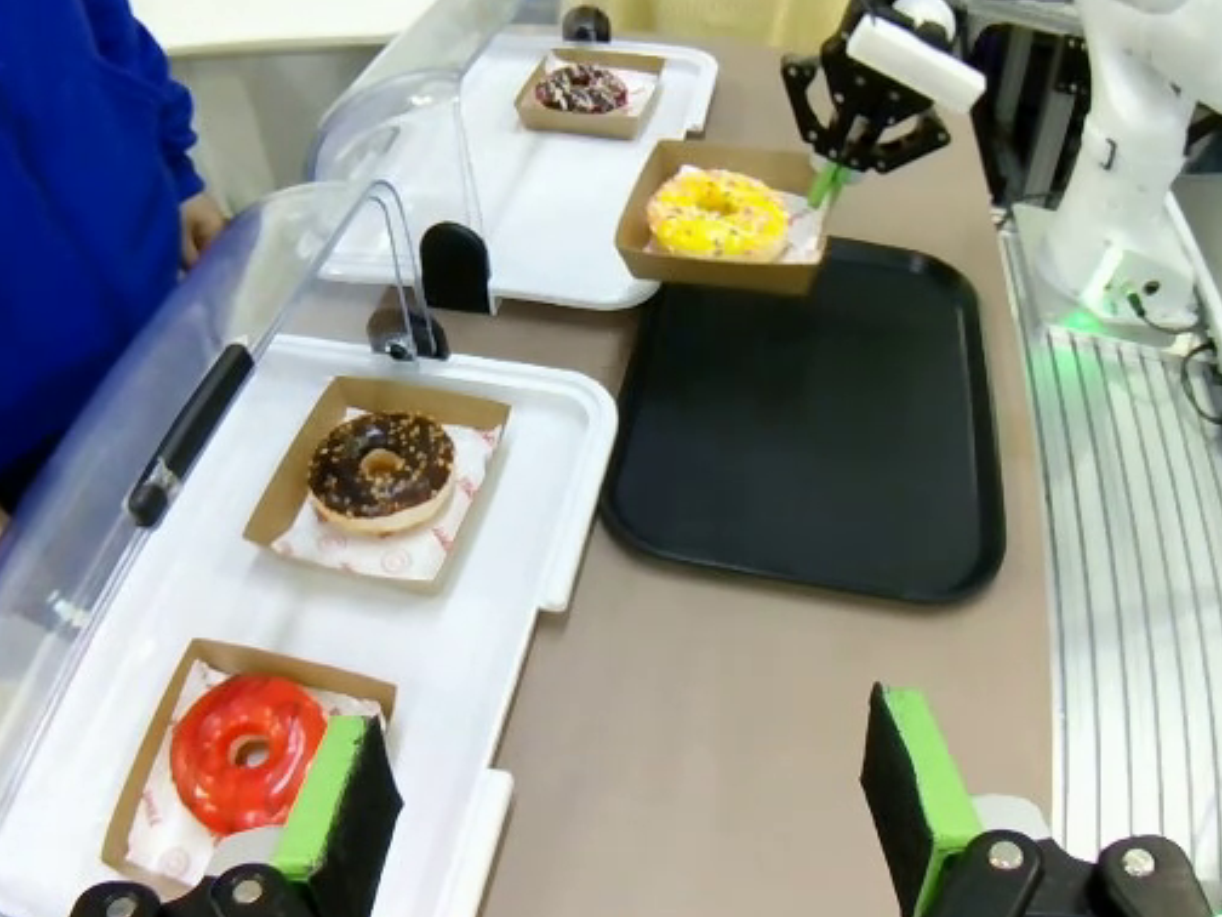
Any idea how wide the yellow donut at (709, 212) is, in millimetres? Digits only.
92
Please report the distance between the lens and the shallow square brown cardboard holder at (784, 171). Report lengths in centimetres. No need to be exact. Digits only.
62
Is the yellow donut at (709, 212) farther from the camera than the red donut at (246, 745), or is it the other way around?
yellow donut
